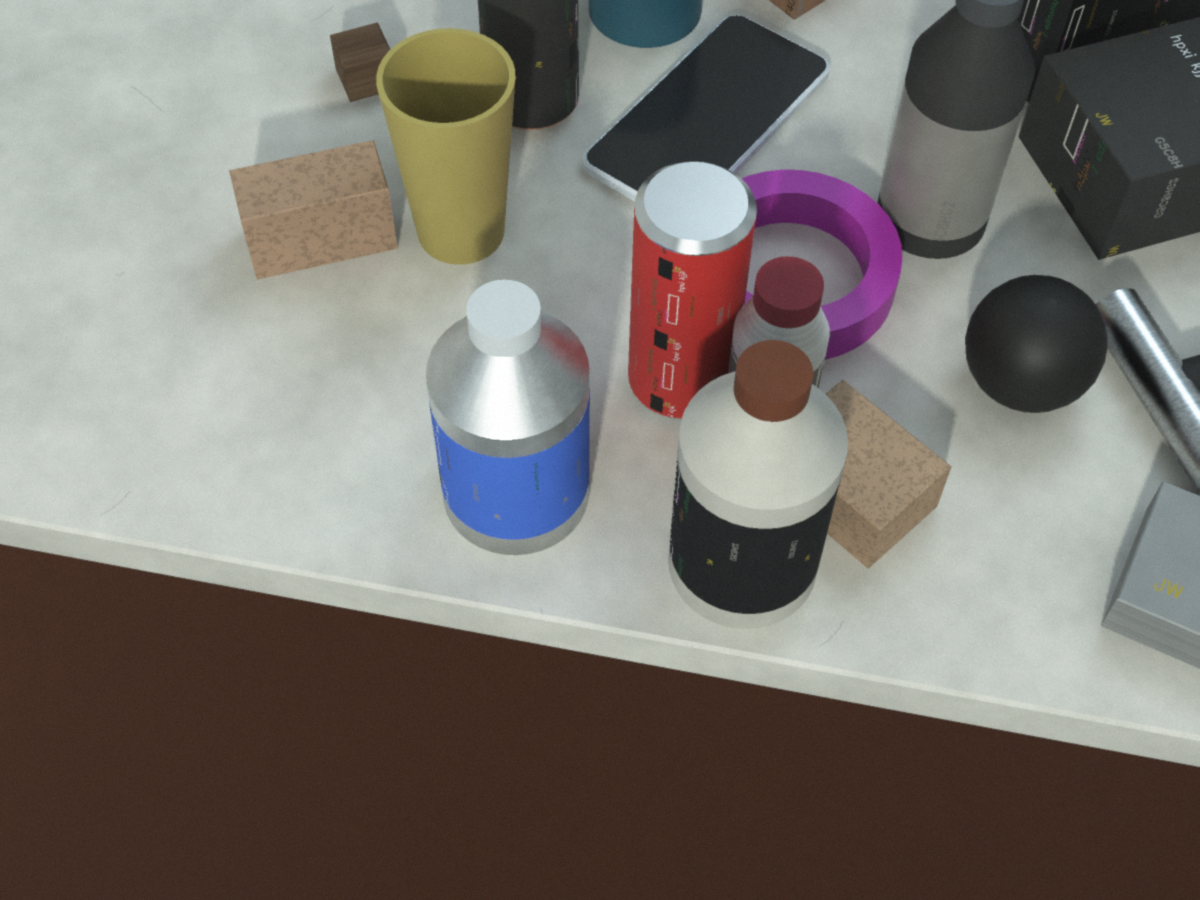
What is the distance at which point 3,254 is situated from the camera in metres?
0.852

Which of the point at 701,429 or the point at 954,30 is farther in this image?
the point at 954,30

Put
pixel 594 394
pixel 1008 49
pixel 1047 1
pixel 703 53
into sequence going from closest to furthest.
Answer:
pixel 1008 49 < pixel 594 394 < pixel 1047 1 < pixel 703 53

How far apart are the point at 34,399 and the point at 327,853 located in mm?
923

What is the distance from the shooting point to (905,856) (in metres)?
1.623

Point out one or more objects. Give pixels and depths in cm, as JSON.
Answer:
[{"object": "phone", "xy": [710, 106], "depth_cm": 90.2}]

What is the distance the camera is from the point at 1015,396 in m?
0.768

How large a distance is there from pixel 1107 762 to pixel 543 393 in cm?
119.8

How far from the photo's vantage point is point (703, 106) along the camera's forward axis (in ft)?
2.960

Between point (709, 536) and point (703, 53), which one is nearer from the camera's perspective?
point (709, 536)

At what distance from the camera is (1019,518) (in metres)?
0.769

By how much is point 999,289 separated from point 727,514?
0.687 ft

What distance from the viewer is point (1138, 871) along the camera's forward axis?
161.6 cm

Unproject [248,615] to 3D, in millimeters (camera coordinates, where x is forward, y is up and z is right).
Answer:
(1763, -180, -383)

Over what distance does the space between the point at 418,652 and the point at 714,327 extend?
3.513 feet

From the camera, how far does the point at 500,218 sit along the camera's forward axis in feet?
2.747

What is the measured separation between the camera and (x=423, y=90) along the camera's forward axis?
80.8 centimetres

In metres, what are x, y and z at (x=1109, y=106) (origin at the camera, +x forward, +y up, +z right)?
(0.830, 0.176, 0.261)
